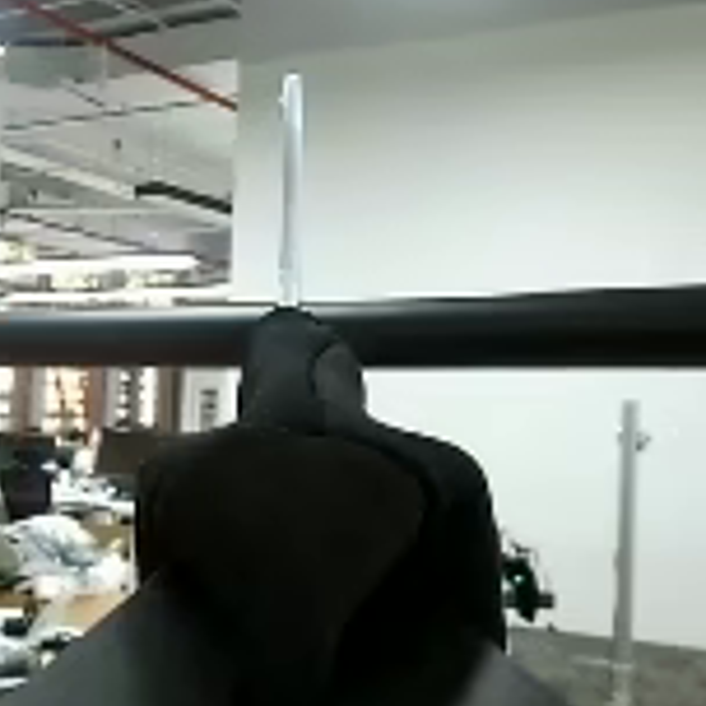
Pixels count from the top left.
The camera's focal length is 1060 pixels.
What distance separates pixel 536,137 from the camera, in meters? It's about 3.52 m away.
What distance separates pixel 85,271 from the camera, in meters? It's about 5.42 m away.
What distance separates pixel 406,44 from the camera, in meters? It's about 3.80 m away.
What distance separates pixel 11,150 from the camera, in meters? It's about 5.14 m away.
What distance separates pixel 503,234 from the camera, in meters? It's about 3.50 m away.
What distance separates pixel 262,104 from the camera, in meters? It's about 4.03 m away.
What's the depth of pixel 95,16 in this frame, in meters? Close to 4.43 m.
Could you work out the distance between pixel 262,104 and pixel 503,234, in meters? Close to 1.12 m.
